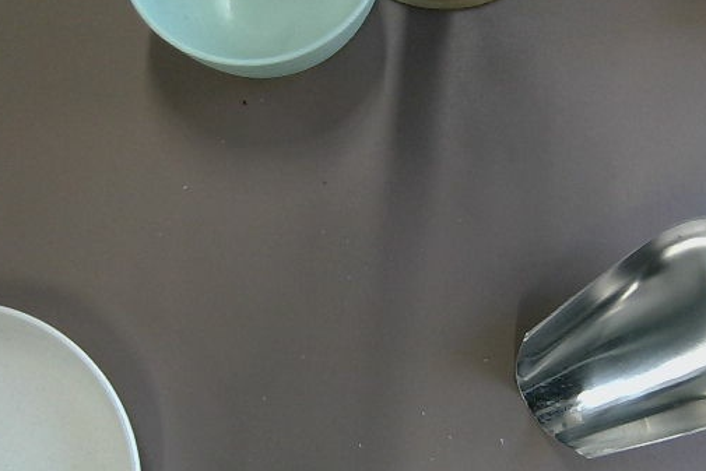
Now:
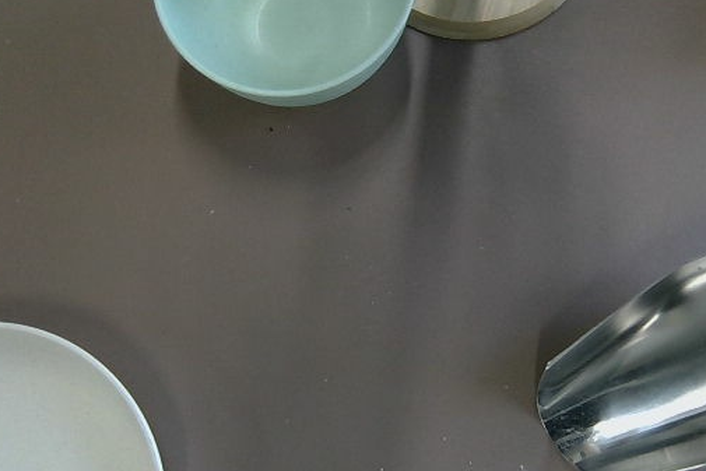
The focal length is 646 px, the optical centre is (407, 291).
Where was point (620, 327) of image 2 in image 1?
[599, 296]
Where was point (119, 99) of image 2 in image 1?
[89, 74]
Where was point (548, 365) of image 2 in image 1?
[527, 336]
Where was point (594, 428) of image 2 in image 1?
[575, 399]
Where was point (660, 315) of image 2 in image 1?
[639, 283]
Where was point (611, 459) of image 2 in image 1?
[591, 429]
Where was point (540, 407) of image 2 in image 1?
[519, 379]
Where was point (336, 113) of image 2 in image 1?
[310, 85]
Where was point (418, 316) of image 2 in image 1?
[396, 290]
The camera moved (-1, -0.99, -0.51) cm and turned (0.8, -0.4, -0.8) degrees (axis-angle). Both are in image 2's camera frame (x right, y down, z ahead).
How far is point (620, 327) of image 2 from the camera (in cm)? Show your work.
In image 1: (599, 296)
Lens distortion: small
Without the rotation = (599, 296) rotated by (-0.8, 0.4, 0.8) degrees = (604, 308)
Disparity in y = 308 − 327 = -19 px
Pixels from centre = 308 − 291 = 17 px
Depth = (focal length × move down − pixels from centre × move ahead) ÷ disparity = (646 × (-0.99) − 17 × (-0.51)) ÷ (-19) = (-639.54 − (-8.67)) ÷ (-19) = -630.87 ÷ (-19) = 33.2 cm
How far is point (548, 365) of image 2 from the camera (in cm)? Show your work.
In image 1: (527, 336)
Lens distortion: small
Without the rotation = (527, 336) rotated by (-0.8, 0.4, 0.8) degrees = (531, 347)
Disparity in y = 347 − 365 = -18 px
Pixels from centre = 347 − 291 = 56 px
Depth = (focal length × move down − pixels from centre × move ahead) ÷ disparity = (646 × (-0.99) − 56 × (-0.51)) ÷ (-18) = (-639.54 − (-28.56)) ÷ (-18) = -610.98 ÷ (-18) = 33.9 cm
